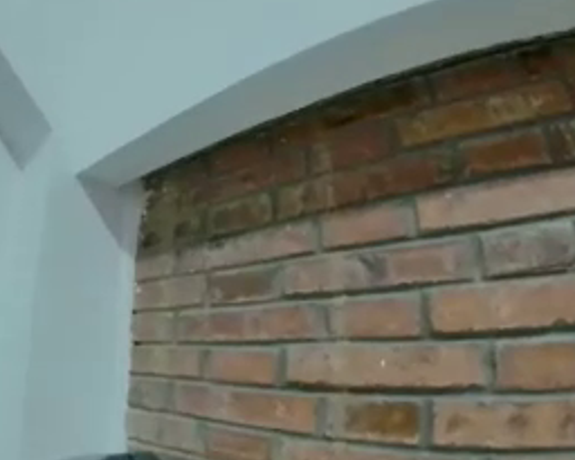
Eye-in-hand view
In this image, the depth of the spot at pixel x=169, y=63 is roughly 48 cm.
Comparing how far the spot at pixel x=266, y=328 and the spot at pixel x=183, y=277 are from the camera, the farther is the spot at pixel x=183, y=277.
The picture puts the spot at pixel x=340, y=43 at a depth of 40 cm.
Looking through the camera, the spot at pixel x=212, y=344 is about 49 cm away.
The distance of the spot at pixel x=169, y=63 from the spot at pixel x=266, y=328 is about 42 cm.
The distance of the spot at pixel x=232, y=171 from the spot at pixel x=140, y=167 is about 16 cm.
